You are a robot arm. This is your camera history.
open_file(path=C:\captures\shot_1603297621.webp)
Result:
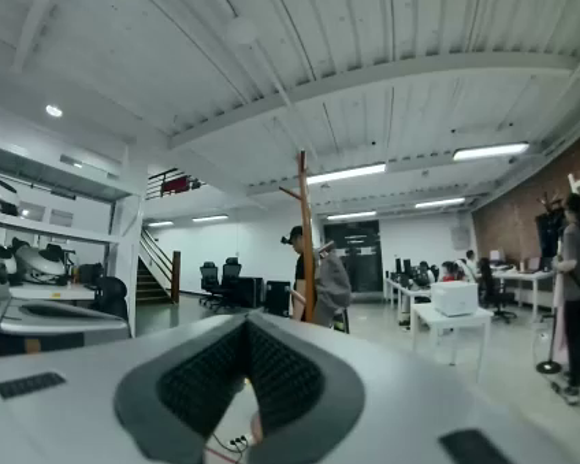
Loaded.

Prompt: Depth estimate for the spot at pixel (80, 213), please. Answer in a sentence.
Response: Its depth is about 4.40 meters.

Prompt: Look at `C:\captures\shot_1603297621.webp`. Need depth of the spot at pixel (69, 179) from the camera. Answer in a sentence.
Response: Its depth is about 0.94 meters.

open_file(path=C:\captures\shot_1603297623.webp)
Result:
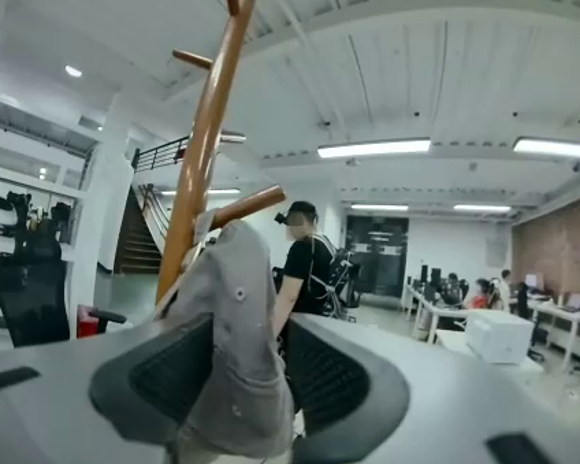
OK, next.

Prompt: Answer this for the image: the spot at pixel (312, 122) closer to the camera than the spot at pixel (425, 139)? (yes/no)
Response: no

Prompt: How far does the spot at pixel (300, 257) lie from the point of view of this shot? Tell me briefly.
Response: Estimated at 1.11 meters.

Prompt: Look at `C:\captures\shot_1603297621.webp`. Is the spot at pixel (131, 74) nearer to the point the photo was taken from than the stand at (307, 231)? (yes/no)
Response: no

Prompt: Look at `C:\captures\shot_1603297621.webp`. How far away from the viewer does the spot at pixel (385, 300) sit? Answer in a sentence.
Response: It's about 5.48 meters away.

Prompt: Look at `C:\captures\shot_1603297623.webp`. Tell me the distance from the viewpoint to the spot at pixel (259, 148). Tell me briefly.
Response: About 3.17 meters.

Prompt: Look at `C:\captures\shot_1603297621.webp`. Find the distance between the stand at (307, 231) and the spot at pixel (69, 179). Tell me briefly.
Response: About 1.68 meters apart.

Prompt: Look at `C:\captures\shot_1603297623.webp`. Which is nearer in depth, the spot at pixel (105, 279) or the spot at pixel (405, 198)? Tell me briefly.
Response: Should be the spot at pixel (105, 279).

